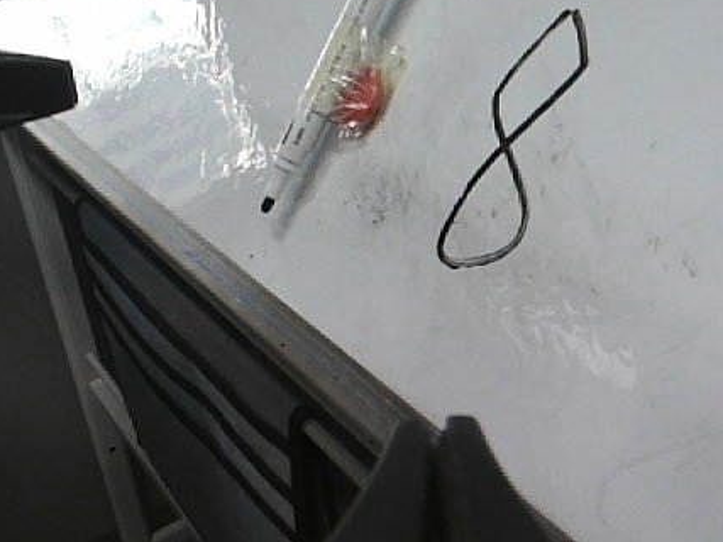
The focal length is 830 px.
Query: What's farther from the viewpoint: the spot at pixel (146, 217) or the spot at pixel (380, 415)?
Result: spot at pixel (146, 217)
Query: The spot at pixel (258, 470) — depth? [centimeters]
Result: 46.9
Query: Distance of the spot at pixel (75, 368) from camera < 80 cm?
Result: No.
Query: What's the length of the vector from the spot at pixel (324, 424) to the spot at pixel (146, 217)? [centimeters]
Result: 19.5
